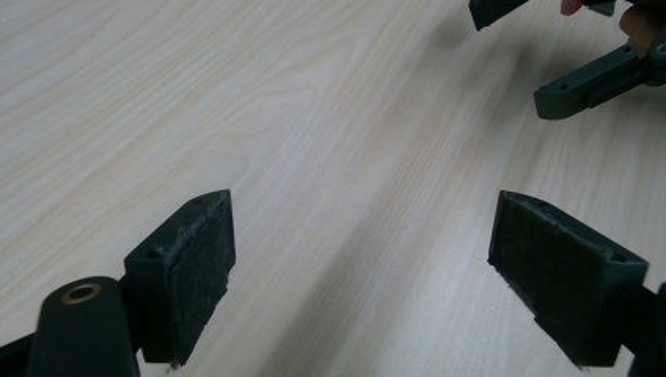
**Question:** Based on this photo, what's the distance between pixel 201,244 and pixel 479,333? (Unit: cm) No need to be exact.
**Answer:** 14 centimeters.

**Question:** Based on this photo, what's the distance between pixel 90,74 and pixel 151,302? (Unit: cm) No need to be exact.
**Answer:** 20 centimeters.

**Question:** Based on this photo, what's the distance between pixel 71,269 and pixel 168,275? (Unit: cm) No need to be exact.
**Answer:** 12 centimeters.

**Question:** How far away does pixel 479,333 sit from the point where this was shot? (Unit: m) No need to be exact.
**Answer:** 0.16 meters.

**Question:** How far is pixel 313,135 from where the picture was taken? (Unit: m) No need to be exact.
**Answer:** 0.20 meters.

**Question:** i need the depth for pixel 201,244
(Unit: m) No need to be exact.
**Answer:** 0.08 meters.

